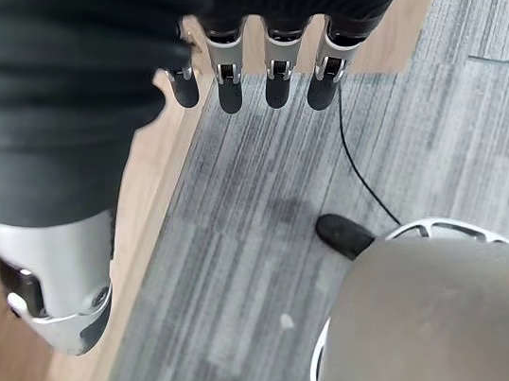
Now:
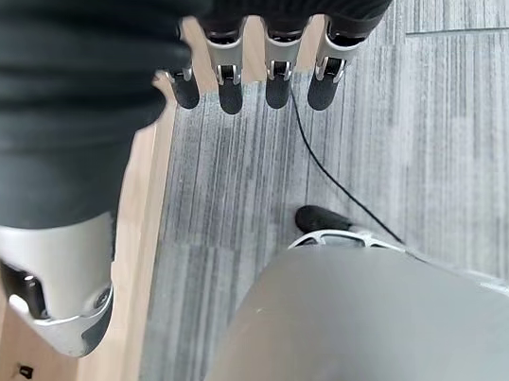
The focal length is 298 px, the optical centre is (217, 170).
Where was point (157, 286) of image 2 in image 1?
[156, 258]
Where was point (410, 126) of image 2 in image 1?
[449, 154]
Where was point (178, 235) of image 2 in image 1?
[187, 213]
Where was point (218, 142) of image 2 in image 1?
[246, 128]
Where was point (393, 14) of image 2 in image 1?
[459, 33]
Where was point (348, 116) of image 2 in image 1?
[386, 131]
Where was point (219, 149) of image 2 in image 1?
[244, 137]
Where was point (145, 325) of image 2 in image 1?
[137, 292]
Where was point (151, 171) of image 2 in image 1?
[173, 145]
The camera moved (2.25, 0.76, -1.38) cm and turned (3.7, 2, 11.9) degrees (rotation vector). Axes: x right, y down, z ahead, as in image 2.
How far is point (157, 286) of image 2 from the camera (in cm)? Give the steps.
Match in image 1: (156, 258)
Lens distortion: small
Without the rotation = (156, 258) rotated by (-3.7, -2, -11.9) degrees = (166, 292)
Parallax in x = 166 - 157 = 9 px, too small to triangulate
Depth by eye ≈ 70.3 cm
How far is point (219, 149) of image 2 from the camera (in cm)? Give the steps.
Match in image 1: (244, 137)
Lens distortion: small
Without the rotation = (244, 137) rotated by (-3.7, -2, -11.9) degrees = (228, 153)
Parallax in x = 228 - 219 = 9 px, too small to triangulate
Depth by eye ≈ 71.5 cm
